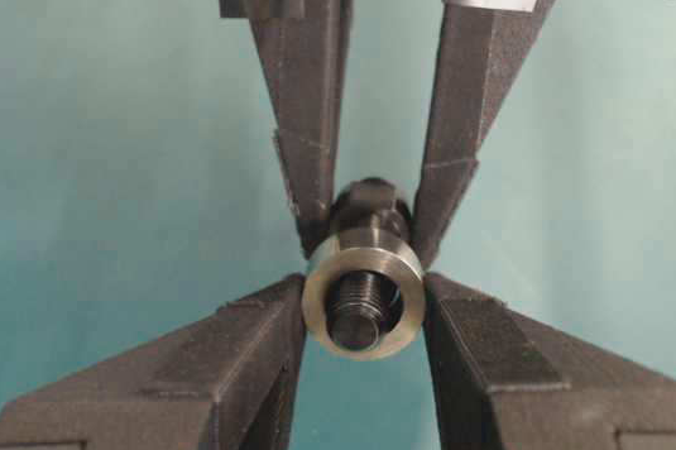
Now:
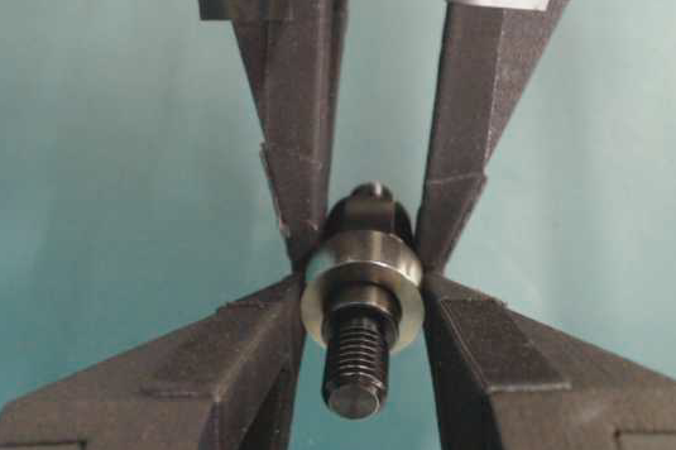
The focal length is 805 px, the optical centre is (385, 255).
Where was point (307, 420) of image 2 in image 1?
[311, 410]
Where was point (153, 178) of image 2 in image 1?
[165, 175]
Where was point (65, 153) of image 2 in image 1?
[79, 149]
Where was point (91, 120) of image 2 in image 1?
[105, 118]
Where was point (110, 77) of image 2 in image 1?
[124, 76]
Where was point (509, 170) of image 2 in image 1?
[510, 172]
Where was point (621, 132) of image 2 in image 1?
[619, 138]
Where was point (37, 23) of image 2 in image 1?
[53, 22]
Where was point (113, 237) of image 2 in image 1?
[125, 231]
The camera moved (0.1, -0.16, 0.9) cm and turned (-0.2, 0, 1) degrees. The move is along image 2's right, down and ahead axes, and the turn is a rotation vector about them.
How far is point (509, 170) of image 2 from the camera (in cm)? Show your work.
Match in image 1: (510, 172)
Lens distortion: small
With the camera's turn undone = (510, 172) rotated by (0.2, 0, -1) degrees = (509, 167)
Parallax in y = 167 − 170 = -3 px, too small to triangulate
Estimated depth ≈ 30.4 cm
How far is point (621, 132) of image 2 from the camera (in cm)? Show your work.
Match in image 1: (619, 138)
Lens distortion: small
With the camera's turn undone = (619, 138) rotated by (0.2, 0, -1) degrees = (617, 131)
Parallax in x = 617 − 621 = -4 px, too small to triangulate
Estimated depth ≈ 32.1 cm
